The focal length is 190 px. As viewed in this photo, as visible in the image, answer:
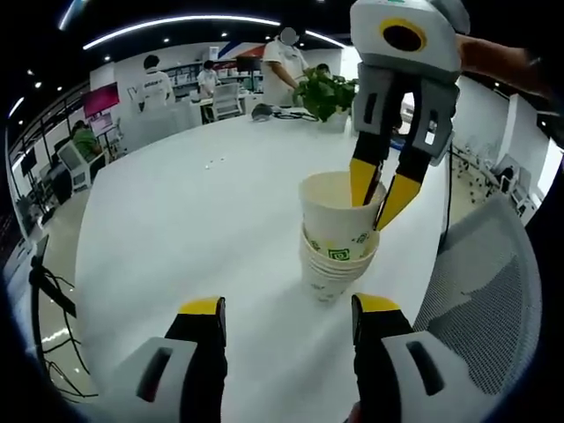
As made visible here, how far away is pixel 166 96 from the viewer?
5.228ft

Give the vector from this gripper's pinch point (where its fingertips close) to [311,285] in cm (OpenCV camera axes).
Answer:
(2.9, 2.5, 5.4)

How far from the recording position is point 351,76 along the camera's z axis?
4.331 m

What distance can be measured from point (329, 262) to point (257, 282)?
0.432 ft

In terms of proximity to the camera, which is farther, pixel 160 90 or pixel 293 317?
pixel 160 90

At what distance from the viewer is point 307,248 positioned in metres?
0.154

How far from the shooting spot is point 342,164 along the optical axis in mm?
524

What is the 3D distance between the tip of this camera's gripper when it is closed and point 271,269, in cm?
13.7

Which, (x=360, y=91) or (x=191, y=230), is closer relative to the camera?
(x=360, y=91)

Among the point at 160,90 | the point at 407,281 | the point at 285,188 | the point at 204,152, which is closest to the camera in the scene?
the point at 407,281

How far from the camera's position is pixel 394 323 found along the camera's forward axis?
6.5 centimetres

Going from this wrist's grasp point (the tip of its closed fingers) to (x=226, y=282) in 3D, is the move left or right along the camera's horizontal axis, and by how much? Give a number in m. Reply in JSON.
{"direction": "left", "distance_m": 0.080}

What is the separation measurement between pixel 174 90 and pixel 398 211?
525.1 cm

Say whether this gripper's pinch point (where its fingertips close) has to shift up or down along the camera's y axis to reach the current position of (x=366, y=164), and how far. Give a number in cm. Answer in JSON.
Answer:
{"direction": "up", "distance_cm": 8.6}

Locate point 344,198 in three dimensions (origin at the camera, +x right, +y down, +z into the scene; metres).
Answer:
(0.056, -0.012, 0.175)

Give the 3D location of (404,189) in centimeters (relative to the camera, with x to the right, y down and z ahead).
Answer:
(8.3, -1.5, 11.1)

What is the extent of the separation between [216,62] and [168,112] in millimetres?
4671

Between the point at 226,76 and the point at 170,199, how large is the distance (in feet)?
17.661

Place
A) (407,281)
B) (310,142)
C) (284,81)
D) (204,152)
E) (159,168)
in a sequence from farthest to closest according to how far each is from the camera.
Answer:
(284,81) → (310,142) → (204,152) → (159,168) → (407,281)

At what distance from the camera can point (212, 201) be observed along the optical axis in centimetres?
37.4

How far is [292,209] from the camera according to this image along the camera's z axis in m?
0.359

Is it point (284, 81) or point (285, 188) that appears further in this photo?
point (284, 81)

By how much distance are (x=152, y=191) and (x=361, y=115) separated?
50.7 centimetres

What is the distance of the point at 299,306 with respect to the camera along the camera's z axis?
21.3 centimetres

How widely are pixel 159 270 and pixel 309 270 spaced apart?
238 mm

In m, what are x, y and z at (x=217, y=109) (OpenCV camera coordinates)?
(-1.066, -1.572, 2.447)

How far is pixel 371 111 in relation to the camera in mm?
115
